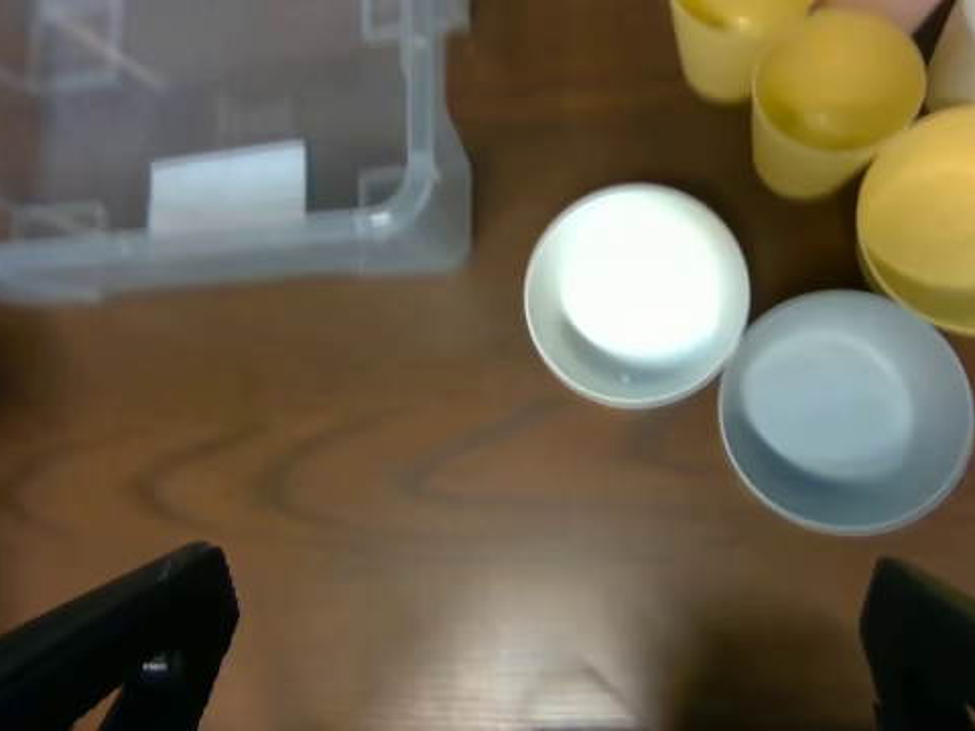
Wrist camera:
[request] If the smaller yellow cup at pixel x=839, y=80 were slid sideways to the farther side edge of the photo, which edge would it reach, right or left?
[reply] left
[request] Suppose a check flags an error unless the smaller yellow cup at pixel x=839, y=80 sits left of the gripper from the camera's view. Would the check pass?
[reply] no
